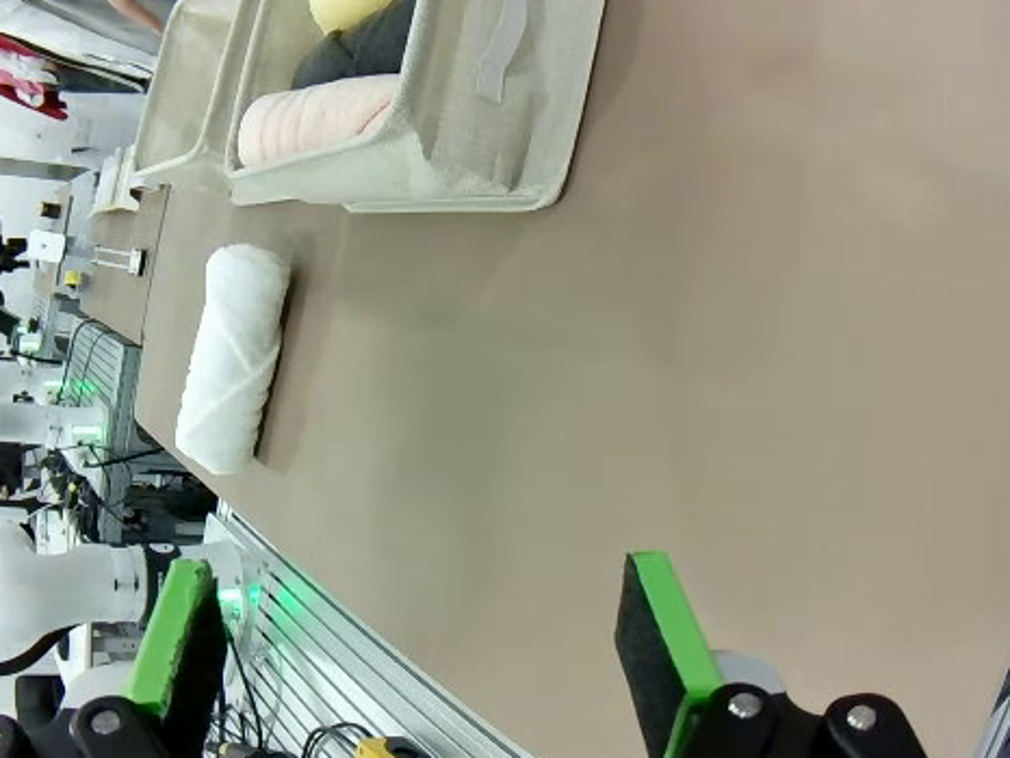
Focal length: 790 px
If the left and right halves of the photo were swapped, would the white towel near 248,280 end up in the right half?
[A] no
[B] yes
B
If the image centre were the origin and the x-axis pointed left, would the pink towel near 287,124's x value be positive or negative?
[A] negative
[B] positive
B
